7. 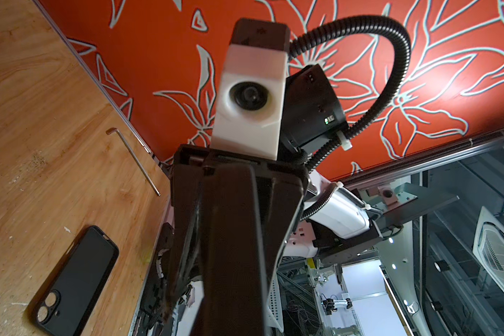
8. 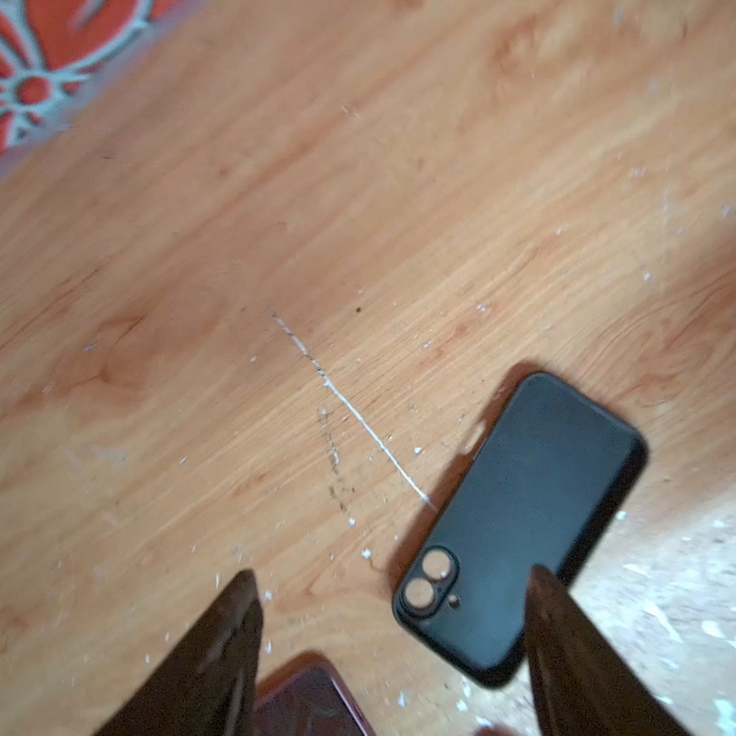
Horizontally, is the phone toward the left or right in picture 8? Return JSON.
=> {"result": "right"}
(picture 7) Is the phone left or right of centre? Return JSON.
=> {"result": "left"}
